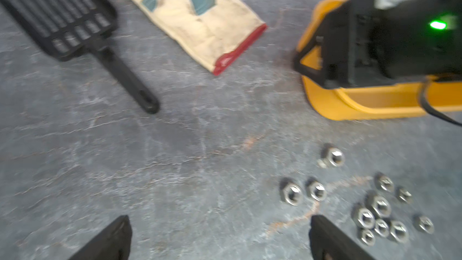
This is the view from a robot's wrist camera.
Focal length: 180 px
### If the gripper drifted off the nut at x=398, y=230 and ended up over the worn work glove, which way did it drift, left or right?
left

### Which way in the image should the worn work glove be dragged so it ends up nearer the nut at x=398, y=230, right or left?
right

